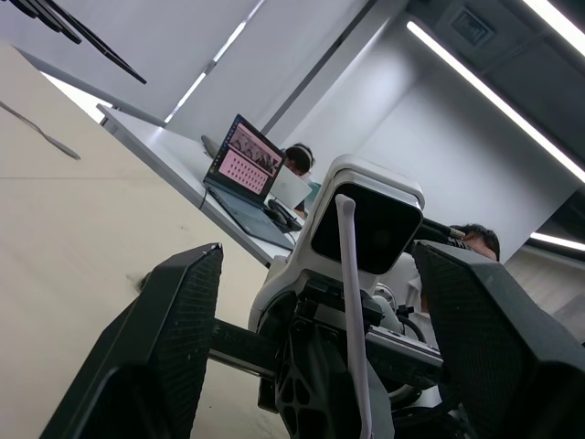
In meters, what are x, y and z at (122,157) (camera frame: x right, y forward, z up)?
(-0.294, 0.625, 0.110)

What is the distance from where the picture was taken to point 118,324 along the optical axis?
0.064 metres

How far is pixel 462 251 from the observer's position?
84 mm

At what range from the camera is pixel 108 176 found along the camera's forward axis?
0.509 m

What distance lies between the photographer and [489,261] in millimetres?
76

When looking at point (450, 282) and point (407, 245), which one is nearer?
point (450, 282)

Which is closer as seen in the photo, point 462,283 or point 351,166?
point 462,283

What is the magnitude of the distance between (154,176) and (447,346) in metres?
0.676

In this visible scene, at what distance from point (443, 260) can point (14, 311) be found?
262 mm

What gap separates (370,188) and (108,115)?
1.063 m

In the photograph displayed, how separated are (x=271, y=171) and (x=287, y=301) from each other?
4.129 ft

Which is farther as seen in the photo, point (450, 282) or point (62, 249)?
point (62, 249)

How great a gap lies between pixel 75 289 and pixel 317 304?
0.749 ft

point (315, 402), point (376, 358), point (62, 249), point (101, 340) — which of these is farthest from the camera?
point (62, 249)

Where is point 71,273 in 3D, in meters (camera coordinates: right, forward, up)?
(-0.181, 0.295, -0.043)

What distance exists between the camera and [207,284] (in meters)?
0.088

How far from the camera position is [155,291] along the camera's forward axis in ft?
0.224

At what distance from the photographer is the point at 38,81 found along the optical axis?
62.4 cm

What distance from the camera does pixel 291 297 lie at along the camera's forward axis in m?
0.162

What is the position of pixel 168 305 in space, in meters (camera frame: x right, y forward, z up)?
(-0.022, 0.064, -0.015)

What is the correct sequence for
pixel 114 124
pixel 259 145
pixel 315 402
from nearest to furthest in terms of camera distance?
pixel 315 402 < pixel 114 124 < pixel 259 145

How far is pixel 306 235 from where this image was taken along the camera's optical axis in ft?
0.548

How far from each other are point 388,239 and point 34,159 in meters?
0.417
